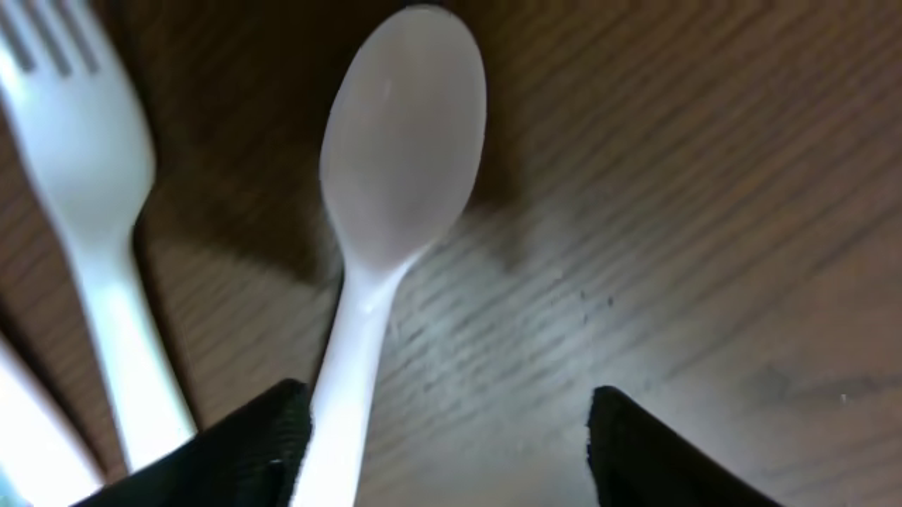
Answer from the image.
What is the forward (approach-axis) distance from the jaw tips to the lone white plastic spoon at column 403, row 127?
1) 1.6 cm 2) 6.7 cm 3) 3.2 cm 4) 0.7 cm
3) 3.2 cm
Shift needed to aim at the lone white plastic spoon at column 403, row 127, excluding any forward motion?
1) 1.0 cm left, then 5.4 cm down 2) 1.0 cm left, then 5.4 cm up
2) 1.0 cm left, then 5.4 cm up
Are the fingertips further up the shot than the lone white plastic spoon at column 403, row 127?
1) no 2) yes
1) no
